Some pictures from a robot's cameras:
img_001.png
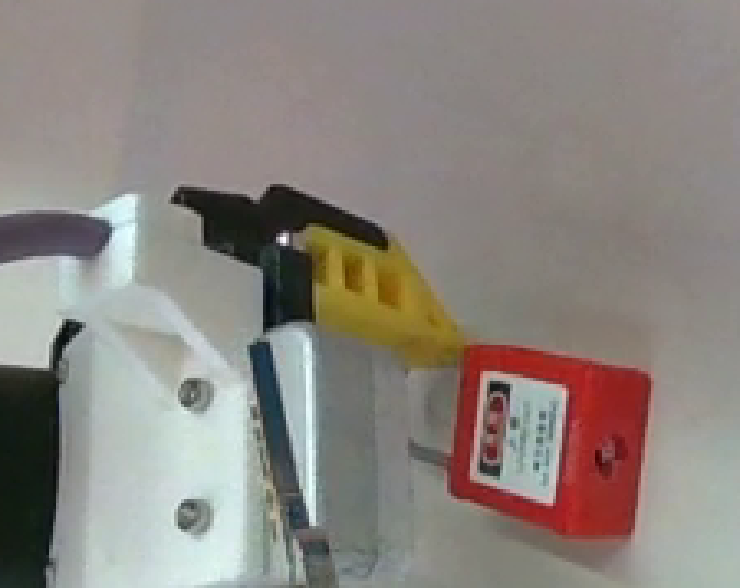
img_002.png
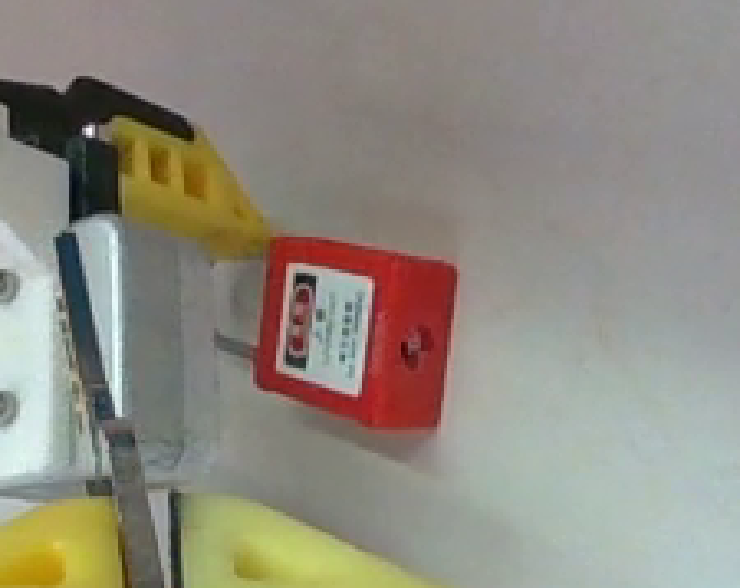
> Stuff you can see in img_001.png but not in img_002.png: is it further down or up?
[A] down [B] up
[B] up
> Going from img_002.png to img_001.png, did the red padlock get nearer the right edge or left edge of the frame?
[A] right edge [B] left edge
[A] right edge
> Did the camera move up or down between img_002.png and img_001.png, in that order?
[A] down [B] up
[B] up
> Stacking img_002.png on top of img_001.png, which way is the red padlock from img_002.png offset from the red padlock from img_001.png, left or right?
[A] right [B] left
[B] left
